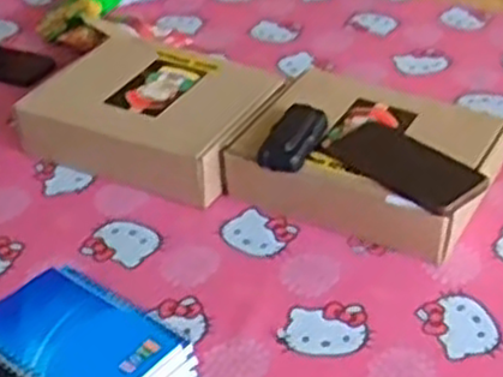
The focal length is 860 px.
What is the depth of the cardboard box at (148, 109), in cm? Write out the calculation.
Edges: (14, 104), (221, 169)
Real size ≈ 27.4 cm
Size in the image = √((221 - 14)² + (169 - 104)²) = 217 px
Distance from the camera = focal length × real size / size in the image = 860 × 27.4 / 217 = 108.6 cm
